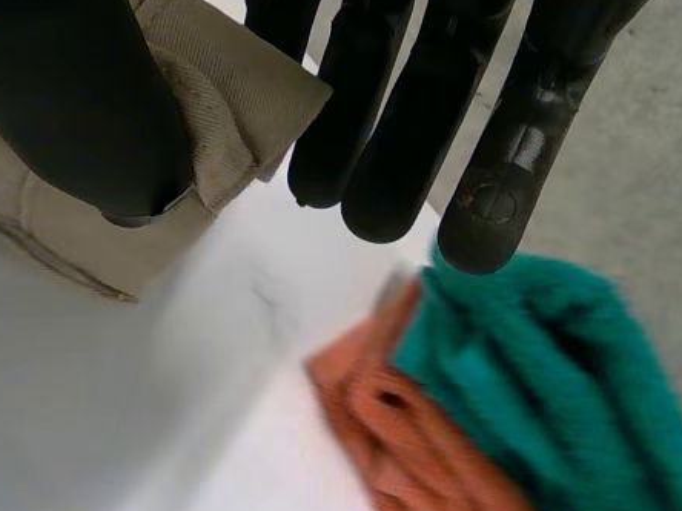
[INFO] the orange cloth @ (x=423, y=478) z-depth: 10.8 inches.
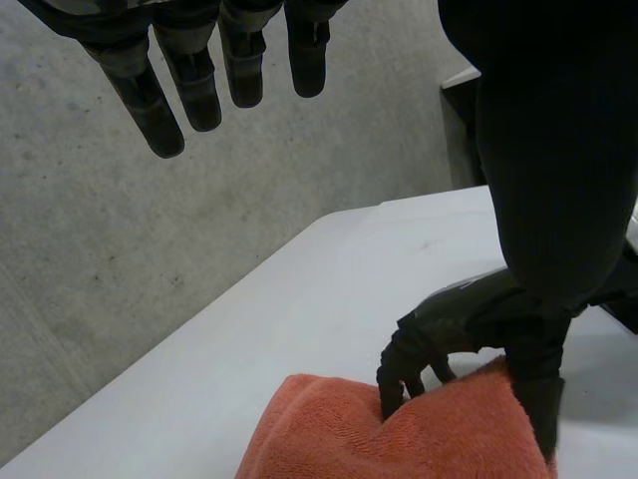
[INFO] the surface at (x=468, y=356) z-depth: 14.4 inches.
